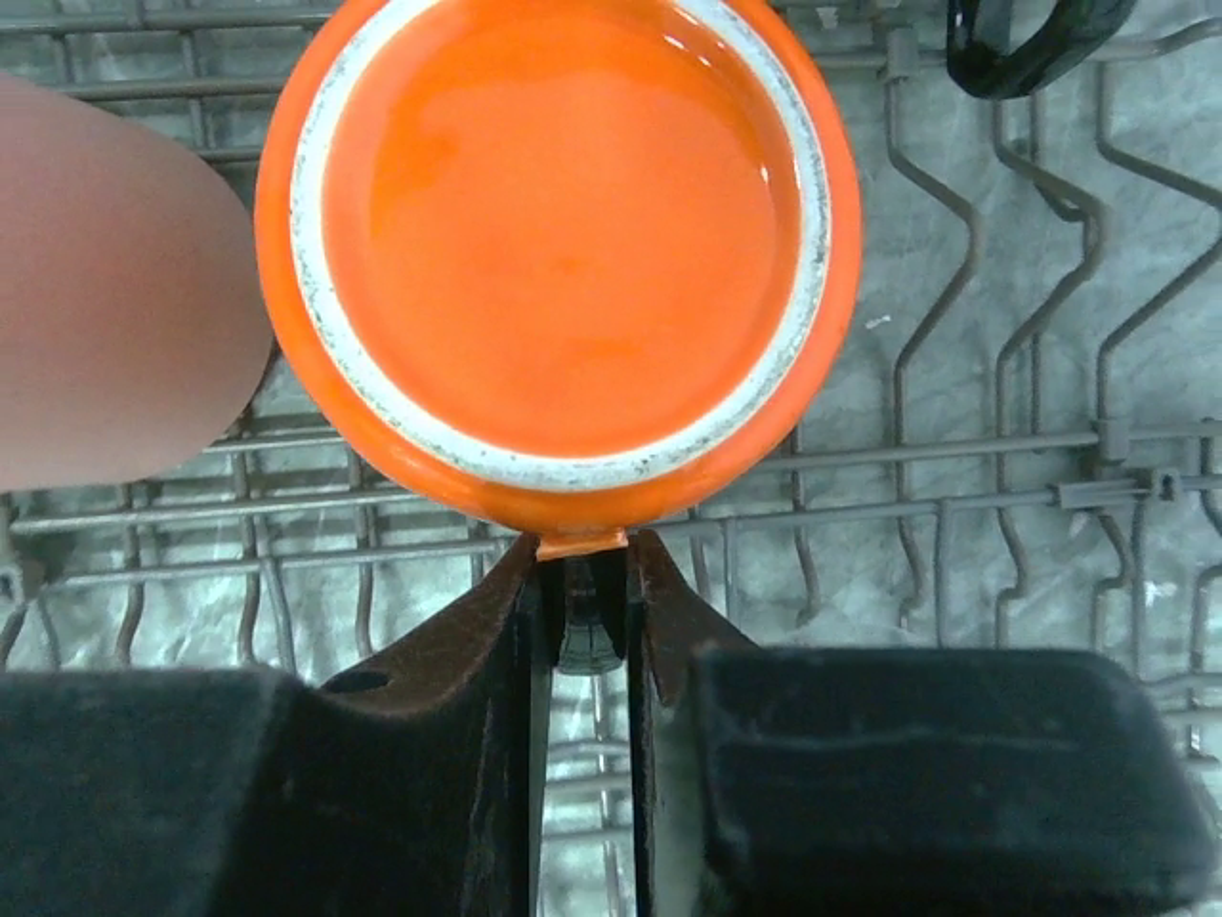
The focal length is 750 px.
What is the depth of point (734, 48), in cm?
9.8
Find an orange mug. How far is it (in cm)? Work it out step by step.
Position in the image: (558, 230)
Edges: (262, 278), (856, 278)
Span in the image = 856 − 262 = 594 px
True span ≈ 7.9 cm
Depth = focal length × true span / span in the image = 750 × 7.9 / 594 = 10.0 cm
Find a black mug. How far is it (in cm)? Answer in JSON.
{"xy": [990, 67], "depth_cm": 16.5}
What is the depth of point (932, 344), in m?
0.205
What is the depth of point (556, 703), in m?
0.208
